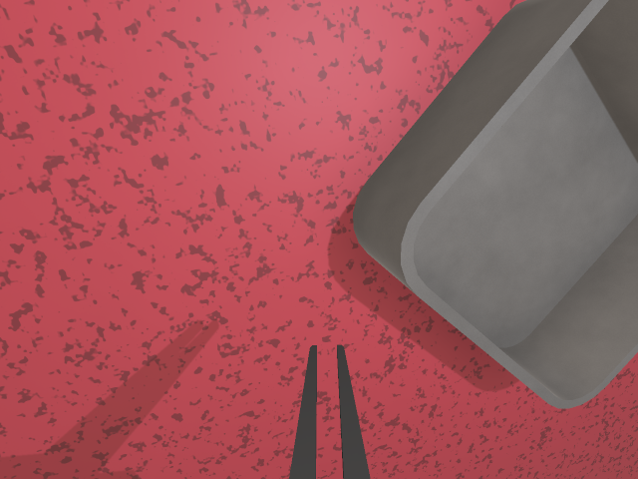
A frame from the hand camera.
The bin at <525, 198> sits 29.7cm from the camera.
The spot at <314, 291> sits 27.4cm from the camera.
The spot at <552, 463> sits 42.6cm from the camera.
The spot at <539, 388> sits 26.5cm from the camera.
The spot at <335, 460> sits 33.1cm from the camera.
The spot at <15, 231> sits 21.0cm from the camera.
